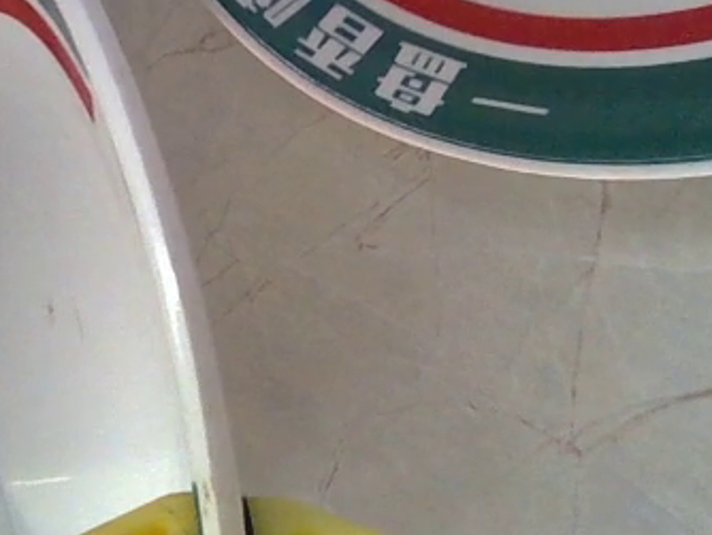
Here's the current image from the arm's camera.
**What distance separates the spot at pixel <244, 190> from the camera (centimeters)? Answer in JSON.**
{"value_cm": 16.4}

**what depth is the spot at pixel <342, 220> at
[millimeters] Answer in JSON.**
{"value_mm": 158}

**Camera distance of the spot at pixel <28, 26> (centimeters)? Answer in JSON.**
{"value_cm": 12.2}

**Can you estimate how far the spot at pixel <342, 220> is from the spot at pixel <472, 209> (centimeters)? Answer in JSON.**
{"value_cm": 2.4}

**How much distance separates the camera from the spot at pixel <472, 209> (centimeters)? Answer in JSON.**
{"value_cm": 14.9}

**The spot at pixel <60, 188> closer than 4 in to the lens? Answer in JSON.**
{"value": false}

